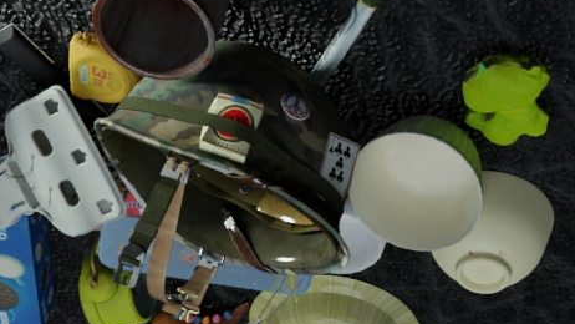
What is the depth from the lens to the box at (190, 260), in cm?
109.6
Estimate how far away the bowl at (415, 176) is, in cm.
96.5
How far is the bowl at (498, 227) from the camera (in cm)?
102.3
